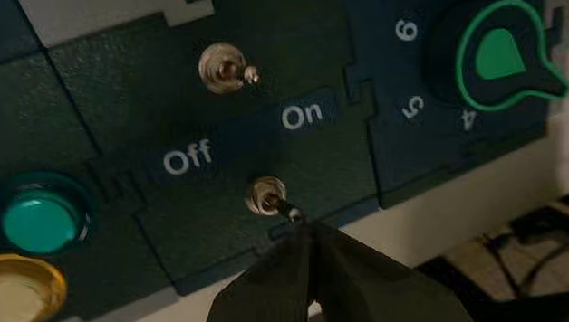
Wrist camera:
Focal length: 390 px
(1) Which is closer: the top switch at [222, 67], the bottom switch at [269, 198]?
Solution: top switch
(2) How far away does the spot at [255, 282] sit from the point where this was shot? (Unit: meters) Leave out the unit.
Solution: 0.089
(3) What distance separates the spot at [169, 36] from the camera? (Unit: meters) Leave out the unit.
Solution: 0.130
(4) camera to the spot at [117, 275] distance pls
(Unit: meters) Leave out the unit.
Solution: 0.153
(5) how far is it the top switch at [222, 67] to the spot at [168, 146]
(Unit: meters) Leave out the unit.
Solution: 0.035
